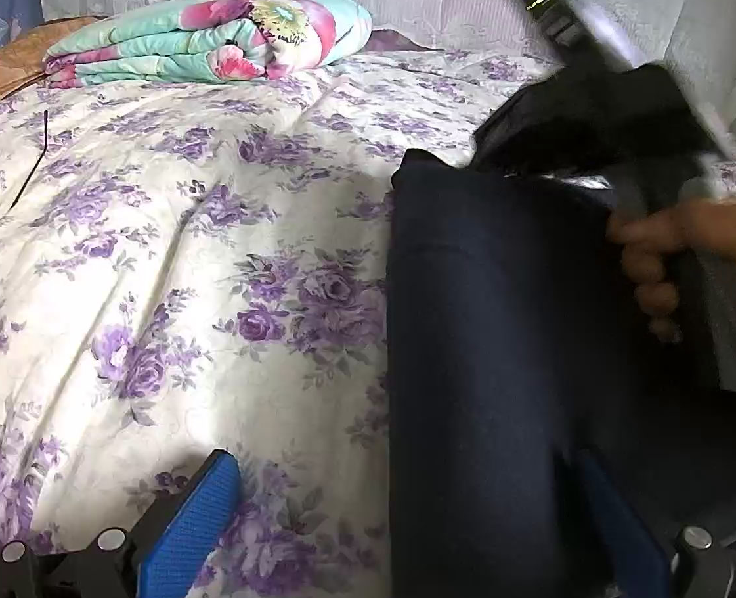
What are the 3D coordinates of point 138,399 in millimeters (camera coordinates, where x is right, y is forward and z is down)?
(-74, 111, 30)

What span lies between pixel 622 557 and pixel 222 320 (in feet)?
0.481

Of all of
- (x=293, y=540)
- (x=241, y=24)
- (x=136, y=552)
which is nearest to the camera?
(x=136, y=552)

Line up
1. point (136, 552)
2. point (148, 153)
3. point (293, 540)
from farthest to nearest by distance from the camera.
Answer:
point (148, 153), point (293, 540), point (136, 552)

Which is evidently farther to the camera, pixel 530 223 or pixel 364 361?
pixel 530 223

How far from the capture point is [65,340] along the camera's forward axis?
11.4 centimetres

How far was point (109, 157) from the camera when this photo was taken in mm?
220

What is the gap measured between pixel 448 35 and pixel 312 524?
33.14 inches

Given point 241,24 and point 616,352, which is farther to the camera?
point 241,24

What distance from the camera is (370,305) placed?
0.165m

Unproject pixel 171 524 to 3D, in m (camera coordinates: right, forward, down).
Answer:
(-0.044, 0.069, 0.046)

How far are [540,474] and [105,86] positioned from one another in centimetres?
55.7

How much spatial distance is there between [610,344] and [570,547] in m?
0.082

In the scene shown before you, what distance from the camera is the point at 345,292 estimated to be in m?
0.169

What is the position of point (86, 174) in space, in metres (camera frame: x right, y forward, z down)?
(-0.175, 0.198, -0.082)

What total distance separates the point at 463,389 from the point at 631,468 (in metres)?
0.059

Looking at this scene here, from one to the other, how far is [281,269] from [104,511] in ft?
0.395

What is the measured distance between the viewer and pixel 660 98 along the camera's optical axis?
0.098 m

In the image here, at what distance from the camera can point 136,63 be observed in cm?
39.9

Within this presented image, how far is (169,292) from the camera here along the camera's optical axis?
0.147 m

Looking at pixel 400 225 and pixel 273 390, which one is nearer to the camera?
pixel 273 390

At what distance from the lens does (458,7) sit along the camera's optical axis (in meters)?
0.631

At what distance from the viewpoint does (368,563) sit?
0.089 m
